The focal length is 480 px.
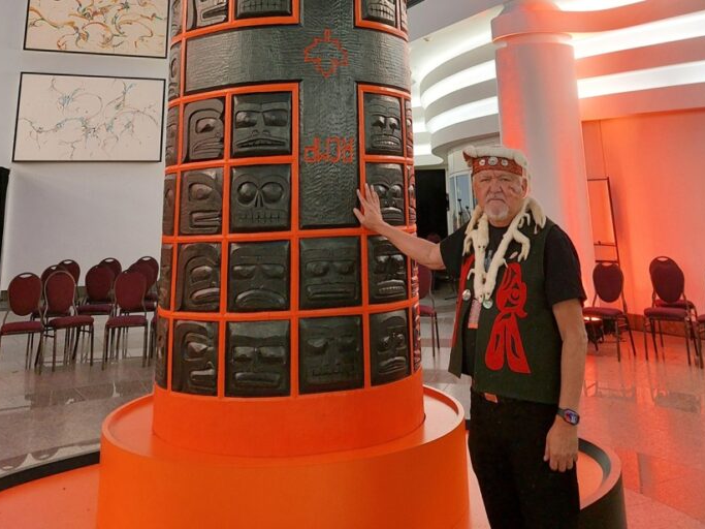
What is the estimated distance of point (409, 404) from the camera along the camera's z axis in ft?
6.17

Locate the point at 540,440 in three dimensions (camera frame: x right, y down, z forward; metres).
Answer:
(0.52, 0.49, 1.32)

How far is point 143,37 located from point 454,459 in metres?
11.3

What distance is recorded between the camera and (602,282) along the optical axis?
228 inches

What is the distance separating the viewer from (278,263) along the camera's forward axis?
5.55ft

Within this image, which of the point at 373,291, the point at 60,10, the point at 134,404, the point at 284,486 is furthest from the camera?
the point at 60,10

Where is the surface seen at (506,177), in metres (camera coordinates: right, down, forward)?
(0.46, -0.26, 1.42)

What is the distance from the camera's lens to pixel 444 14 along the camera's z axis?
23.1 feet

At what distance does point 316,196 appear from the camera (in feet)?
5.68

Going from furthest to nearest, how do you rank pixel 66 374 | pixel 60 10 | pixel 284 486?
pixel 60 10 > pixel 66 374 > pixel 284 486

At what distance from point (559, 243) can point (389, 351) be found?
2.50ft

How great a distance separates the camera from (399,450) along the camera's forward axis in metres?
1.65

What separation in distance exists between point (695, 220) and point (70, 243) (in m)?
10.8

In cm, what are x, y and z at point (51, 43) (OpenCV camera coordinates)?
(-618, -452, 979)

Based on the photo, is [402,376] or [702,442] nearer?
[402,376]

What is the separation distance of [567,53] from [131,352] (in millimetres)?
6601

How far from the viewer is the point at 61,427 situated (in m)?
3.46

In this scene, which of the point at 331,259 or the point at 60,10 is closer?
the point at 331,259

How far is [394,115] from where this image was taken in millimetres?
1909

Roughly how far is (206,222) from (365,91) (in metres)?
0.78

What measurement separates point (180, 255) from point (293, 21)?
960mm

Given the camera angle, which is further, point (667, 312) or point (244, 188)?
point (667, 312)

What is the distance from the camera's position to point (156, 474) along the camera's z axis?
159cm
